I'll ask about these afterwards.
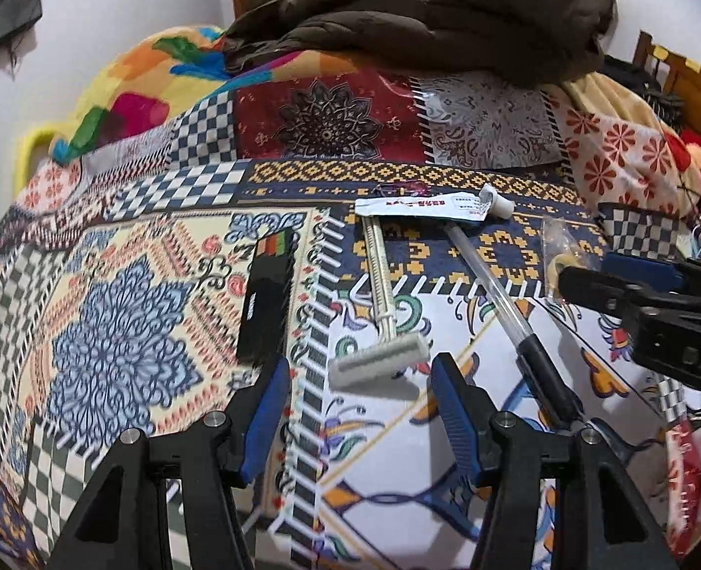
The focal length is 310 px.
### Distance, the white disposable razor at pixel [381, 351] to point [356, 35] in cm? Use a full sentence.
A straight line from the white disposable razor at pixel [381, 351] to point [356, 35] would be 31.3 cm long.

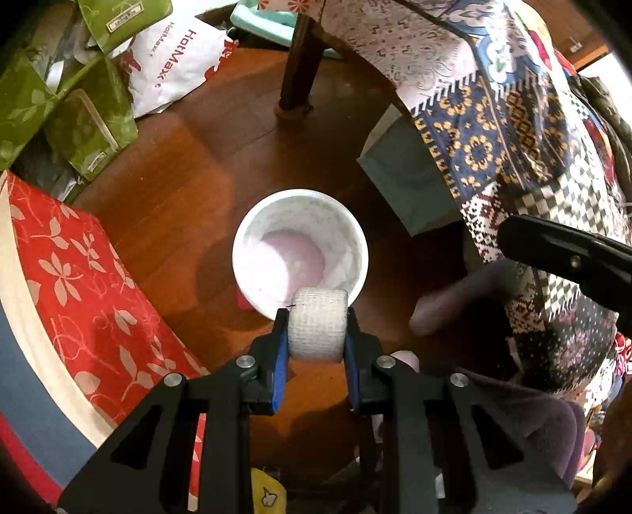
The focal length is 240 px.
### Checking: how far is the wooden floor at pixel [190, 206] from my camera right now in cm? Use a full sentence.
The wooden floor at pixel [190, 206] appears at a camera distance of 47.2 cm.

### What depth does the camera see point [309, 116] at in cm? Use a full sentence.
From the viewpoint of this photo, point [309, 116] is 56.4 cm away.

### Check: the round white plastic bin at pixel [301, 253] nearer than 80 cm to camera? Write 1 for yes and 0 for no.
1

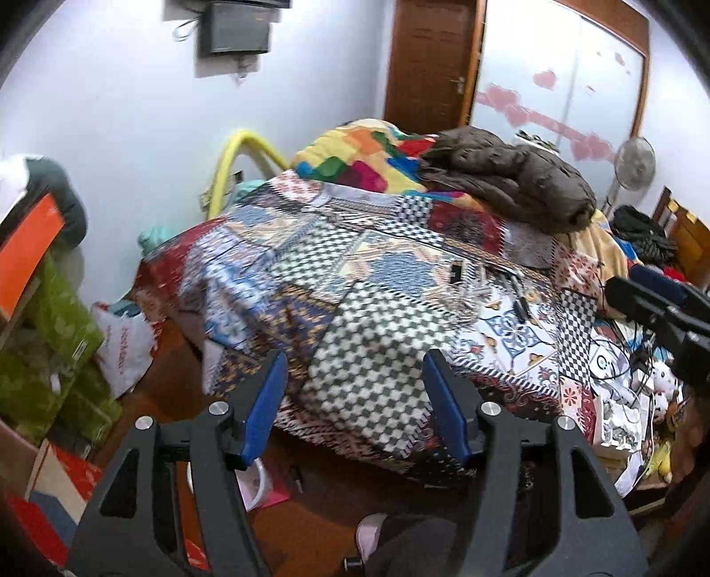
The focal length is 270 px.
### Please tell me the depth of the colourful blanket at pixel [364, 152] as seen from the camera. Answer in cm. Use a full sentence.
From the viewpoint of this photo, the colourful blanket at pixel [364, 152] is 83.9 cm away.

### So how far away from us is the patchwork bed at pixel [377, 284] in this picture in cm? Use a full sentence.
Seen from the camera, the patchwork bed at pixel [377, 284] lies at a depth of 48.1 cm.

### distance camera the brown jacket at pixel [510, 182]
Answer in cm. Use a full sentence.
From where the picture was taken, the brown jacket at pixel [510, 182] is about 58.4 cm away.

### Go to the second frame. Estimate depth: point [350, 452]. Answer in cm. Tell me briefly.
Measured from the camera, point [350, 452] is 48.6 cm away.

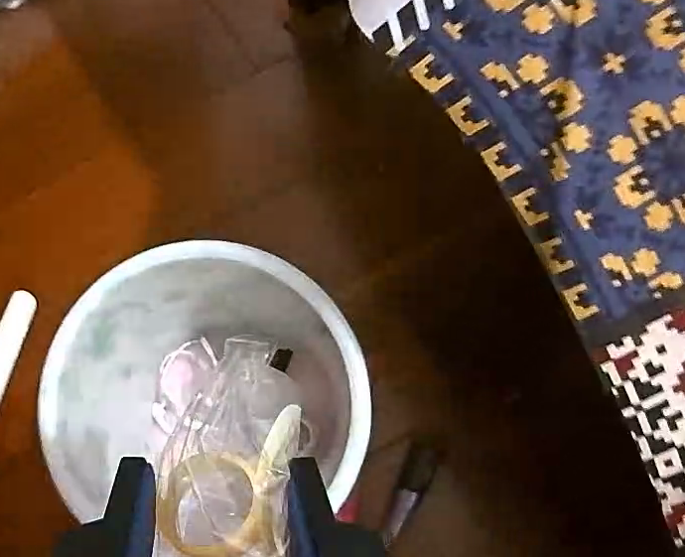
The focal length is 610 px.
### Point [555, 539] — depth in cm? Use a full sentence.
Relative to the camera, point [555, 539] sits at a depth of 47.7 cm.

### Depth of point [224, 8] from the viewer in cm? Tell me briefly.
Point [224, 8] is at a depth of 59.7 cm.

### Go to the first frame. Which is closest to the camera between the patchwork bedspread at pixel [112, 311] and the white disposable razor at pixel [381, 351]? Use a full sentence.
Looking at the patchwork bedspread at pixel [112, 311] and the white disposable razor at pixel [381, 351], what sits nearer the lens is the white disposable razor.

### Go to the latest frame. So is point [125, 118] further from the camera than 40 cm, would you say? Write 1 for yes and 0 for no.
1

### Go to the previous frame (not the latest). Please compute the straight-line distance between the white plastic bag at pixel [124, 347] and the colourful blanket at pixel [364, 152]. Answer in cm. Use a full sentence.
Going straight from the white plastic bag at pixel [124, 347] to the colourful blanket at pixel [364, 152] covers 105.9 cm.

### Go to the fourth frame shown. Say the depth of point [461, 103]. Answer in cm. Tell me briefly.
Measured from the camera, point [461, 103] is 18.6 cm away.

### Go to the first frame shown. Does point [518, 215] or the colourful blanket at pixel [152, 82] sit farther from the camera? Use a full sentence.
Comparing point [518, 215] with the colourful blanket at pixel [152, 82], the object at greater depth is the colourful blanket at pixel [152, 82].

